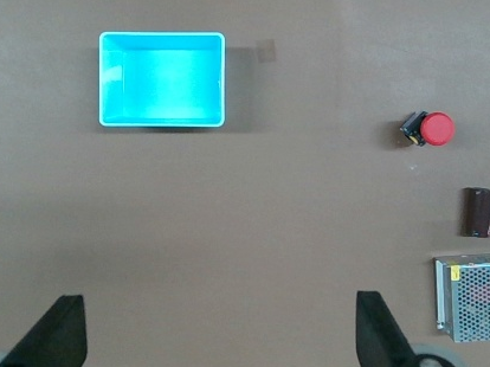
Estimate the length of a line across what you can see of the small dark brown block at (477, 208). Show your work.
True size ≈ 6.4 cm
Edges: (476, 237), (479, 187)
Size in pixels = √((479 - 476)² + (237 - 187)²) = 50 px
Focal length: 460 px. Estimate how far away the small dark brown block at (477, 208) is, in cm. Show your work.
Distance = focal length × true size / size in pixels = 460 × 6.4 / 50 = 58.9 cm
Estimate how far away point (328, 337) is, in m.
0.604
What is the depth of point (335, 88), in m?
0.599
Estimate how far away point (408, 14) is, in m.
0.598
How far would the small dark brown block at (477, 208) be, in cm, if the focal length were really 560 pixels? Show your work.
Distance = focal length × true size / size in pixels = 560 × 6.4 / 50 = 71.7 cm
